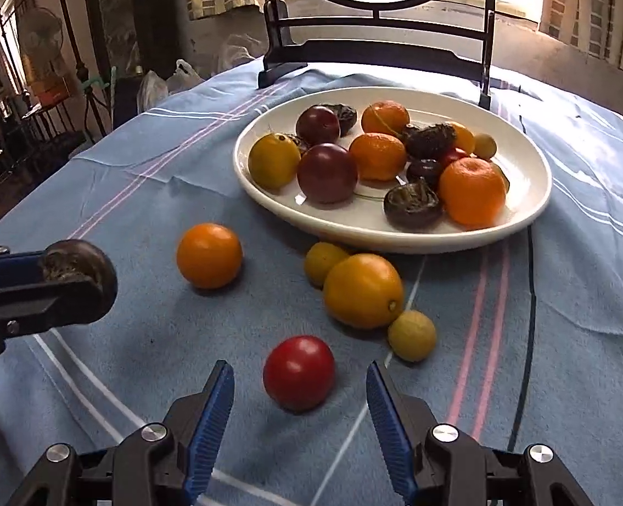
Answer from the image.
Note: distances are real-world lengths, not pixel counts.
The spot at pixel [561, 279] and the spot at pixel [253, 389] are 198 millimetres apart.
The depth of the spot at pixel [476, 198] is 190 millimetres.
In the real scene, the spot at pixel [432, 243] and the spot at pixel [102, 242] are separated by 245 millimetres, point to point.
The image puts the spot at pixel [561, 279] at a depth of 175 millimetres.
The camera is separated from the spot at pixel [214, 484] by 112 millimetres.
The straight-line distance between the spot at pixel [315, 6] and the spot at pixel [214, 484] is 1407 millimetres.
